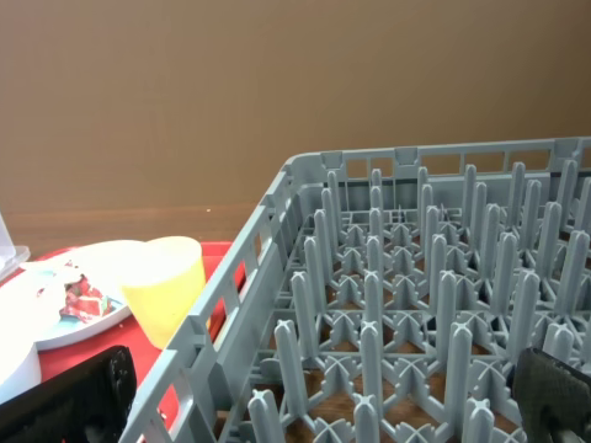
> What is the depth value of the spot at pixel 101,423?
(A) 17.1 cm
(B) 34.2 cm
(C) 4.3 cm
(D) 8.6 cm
(D) 8.6 cm
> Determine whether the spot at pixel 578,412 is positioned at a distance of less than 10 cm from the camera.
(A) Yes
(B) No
(A) Yes
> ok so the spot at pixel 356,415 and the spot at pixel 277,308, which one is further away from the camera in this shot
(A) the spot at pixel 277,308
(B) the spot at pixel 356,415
(A) the spot at pixel 277,308
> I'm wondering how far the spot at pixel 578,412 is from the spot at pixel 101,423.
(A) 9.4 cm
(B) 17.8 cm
(A) 9.4 cm
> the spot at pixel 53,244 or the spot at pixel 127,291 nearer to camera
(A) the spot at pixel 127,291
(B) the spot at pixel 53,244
(A) the spot at pixel 127,291
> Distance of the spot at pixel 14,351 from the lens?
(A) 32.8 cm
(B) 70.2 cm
(A) 32.8 cm
